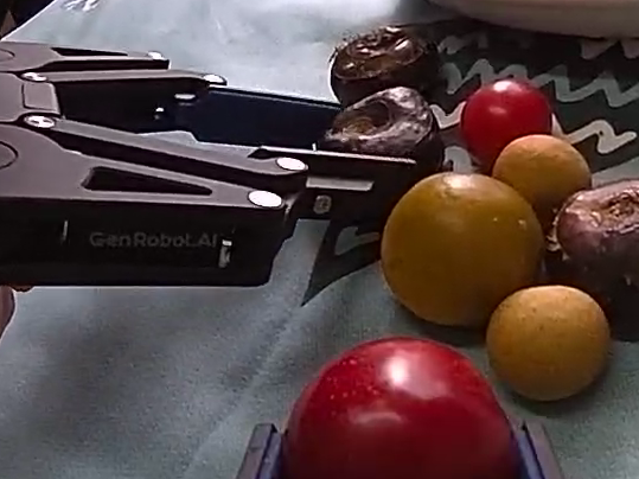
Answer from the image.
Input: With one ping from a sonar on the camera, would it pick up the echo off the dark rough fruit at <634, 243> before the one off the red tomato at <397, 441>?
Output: No
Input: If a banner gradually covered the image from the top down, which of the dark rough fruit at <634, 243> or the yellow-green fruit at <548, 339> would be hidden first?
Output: The dark rough fruit
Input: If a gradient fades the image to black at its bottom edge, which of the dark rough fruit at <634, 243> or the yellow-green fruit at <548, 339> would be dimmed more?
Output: The yellow-green fruit
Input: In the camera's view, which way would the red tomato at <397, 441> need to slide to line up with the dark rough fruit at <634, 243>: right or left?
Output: Right
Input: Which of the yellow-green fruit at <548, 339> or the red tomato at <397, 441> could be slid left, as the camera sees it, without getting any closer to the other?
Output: The red tomato
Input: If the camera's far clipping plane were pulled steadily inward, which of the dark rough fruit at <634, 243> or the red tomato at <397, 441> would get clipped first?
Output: The dark rough fruit
